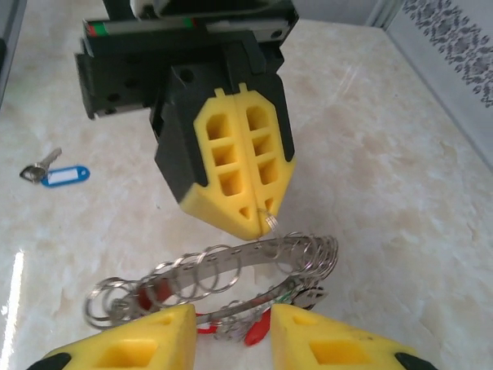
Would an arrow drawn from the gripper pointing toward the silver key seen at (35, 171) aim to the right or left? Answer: Left.
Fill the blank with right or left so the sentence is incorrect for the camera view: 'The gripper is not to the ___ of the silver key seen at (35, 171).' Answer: Right.
